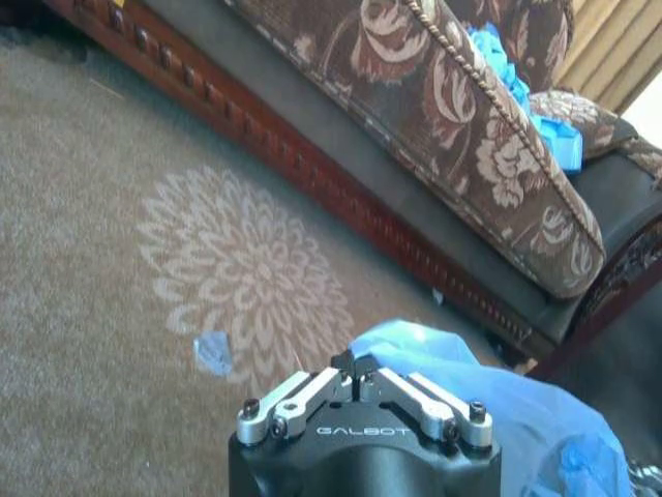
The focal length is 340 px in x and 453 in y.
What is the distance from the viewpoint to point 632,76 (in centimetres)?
256.7

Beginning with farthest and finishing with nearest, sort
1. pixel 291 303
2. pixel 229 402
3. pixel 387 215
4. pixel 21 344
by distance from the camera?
pixel 387 215, pixel 291 303, pixel 229 402, pixel 21 344

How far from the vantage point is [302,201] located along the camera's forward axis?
0.906m

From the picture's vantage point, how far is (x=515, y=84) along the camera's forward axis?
1202 millimetres

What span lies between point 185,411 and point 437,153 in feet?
1.807

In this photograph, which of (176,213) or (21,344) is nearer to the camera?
(21,344)

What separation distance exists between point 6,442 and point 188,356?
18.0 centimetres

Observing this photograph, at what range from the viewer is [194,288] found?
514 mm

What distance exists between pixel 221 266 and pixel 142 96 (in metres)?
0.344

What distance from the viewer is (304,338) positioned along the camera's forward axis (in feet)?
2.027

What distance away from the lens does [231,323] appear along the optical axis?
0.523 metres

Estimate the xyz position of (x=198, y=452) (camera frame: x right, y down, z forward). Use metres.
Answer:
(-0.161, 0.173, 0.388)

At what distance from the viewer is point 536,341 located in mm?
1218

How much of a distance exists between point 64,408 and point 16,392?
3.9 centimetres

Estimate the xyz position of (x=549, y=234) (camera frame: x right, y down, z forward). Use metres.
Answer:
(0.548, -0.037, 0.863)

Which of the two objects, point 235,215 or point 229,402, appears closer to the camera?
point 229,402

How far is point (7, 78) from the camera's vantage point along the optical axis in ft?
1.603

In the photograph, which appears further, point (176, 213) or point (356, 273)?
point (356, 273)

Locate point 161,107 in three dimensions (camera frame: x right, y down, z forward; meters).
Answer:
(-0.371, -0.233, 0.708)

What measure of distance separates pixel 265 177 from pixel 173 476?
1.908 feet

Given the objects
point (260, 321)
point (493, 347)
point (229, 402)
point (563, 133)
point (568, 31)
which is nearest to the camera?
point (229, 402)

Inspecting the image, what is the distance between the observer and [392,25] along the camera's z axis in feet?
1.824

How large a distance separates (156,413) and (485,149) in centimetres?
67.9
